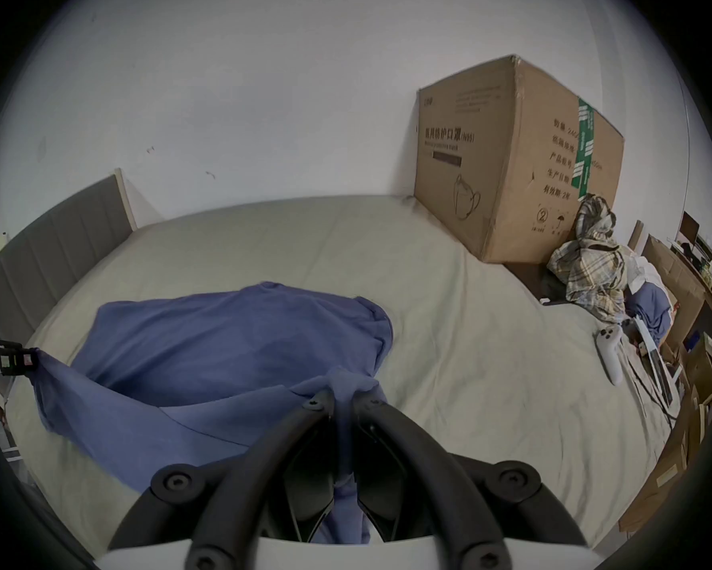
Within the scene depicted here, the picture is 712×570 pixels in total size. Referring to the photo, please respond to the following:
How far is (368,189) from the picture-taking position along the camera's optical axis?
3.088 feet

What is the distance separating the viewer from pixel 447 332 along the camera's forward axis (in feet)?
1.020

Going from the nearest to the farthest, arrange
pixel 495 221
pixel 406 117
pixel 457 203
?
pixel 495 221
pixel 457 203
pixel 406 117

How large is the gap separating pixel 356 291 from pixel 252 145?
82.0 centimetres

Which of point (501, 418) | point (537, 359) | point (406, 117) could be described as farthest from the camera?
point (406, 117)

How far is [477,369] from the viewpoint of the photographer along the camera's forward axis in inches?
10.16

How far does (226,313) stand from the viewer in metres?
0.306

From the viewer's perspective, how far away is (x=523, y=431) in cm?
18.1

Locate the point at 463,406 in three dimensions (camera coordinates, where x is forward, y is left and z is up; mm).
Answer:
(219, -125, -138)

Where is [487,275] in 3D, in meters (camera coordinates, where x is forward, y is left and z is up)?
(0.438, -0.282, 0.021)

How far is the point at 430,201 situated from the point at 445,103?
1.141ft

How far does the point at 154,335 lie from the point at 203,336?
0.333 feet

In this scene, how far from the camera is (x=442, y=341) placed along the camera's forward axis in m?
0.297

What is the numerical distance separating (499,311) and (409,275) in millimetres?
179

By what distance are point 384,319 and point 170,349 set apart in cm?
31.2

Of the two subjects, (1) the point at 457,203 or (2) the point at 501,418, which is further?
(1) the point at 457,203

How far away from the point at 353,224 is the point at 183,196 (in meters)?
0.869

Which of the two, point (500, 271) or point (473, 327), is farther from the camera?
point (500, 271)

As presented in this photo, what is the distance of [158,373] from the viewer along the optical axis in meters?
0.208

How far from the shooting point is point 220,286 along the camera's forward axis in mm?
392

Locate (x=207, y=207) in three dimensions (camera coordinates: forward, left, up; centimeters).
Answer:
(88.2, 69.6, 37.2)

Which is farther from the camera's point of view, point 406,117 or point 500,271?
point 406,117

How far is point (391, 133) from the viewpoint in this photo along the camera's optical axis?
0.801 metres
